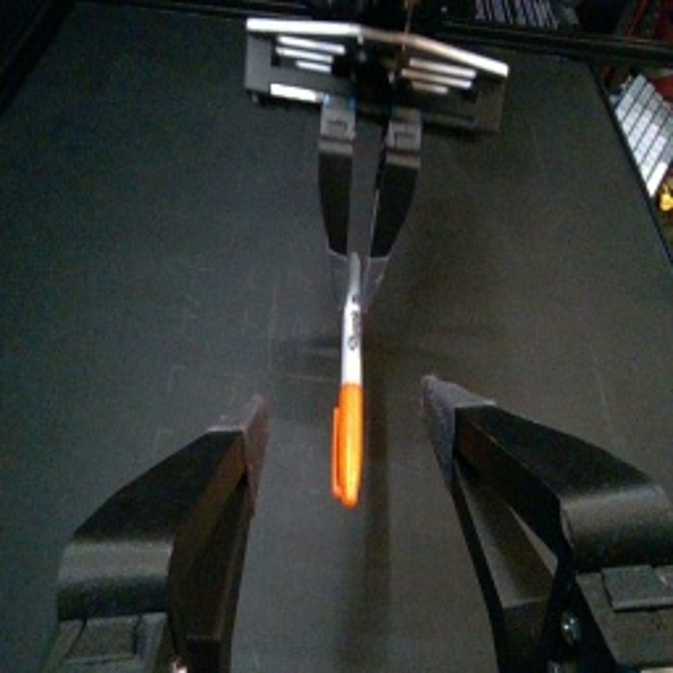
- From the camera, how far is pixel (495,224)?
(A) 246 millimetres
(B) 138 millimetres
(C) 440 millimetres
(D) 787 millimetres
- C
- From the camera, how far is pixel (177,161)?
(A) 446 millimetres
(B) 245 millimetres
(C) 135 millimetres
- A
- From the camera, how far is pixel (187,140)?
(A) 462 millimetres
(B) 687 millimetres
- A
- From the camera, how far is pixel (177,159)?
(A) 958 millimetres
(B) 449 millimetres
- B
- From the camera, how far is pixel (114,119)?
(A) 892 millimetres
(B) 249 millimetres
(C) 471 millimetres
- C
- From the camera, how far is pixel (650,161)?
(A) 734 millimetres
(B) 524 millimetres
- A
